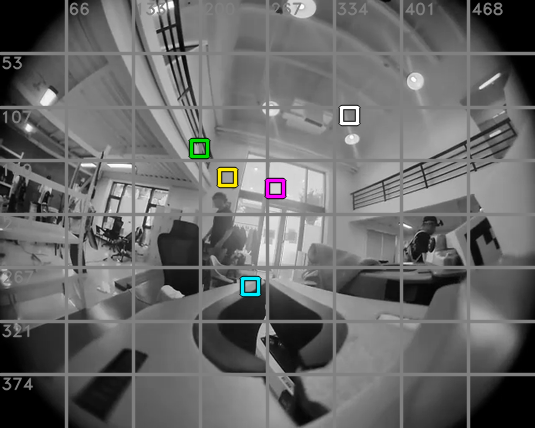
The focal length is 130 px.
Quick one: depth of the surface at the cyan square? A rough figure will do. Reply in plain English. 0.1 meters.
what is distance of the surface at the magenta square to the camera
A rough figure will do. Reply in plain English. I'd estimate 4.6 meters.
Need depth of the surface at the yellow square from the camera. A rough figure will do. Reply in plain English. Roughly 4.2 meters.
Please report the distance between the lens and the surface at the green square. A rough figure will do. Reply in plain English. It's about 3.1 meters away.
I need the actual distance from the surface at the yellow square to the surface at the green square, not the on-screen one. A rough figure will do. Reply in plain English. Around 1.3 meters, point to point.
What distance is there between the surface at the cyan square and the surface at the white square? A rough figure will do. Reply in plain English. Looks like 5.4 meters.
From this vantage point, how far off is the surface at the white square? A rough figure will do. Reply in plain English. About 3.2 meters from the camera.
